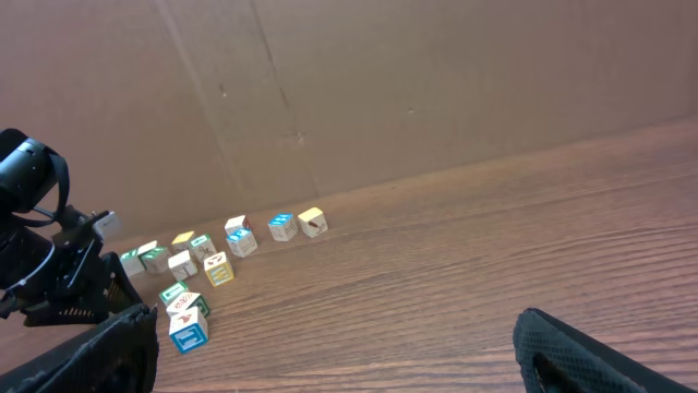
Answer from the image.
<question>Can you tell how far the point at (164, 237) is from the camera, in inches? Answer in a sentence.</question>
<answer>The camera is separated from the point at (164, 237) by 27.7 in.</answer>
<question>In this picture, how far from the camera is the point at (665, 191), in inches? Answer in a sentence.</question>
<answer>From where the picture was taken, the point at (665, 191) is about 15.6 in away.</answer>
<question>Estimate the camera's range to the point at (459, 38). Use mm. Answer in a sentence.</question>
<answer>The point at (459, 38) has a depth from the camera of 522 mm.</answer>
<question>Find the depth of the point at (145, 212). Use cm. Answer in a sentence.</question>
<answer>The point at (145, 212) is at a depth of 73.3 cm.</answer>
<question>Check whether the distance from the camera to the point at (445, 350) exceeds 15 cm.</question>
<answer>yes</answer>
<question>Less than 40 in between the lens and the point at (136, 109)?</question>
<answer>yes</answer>
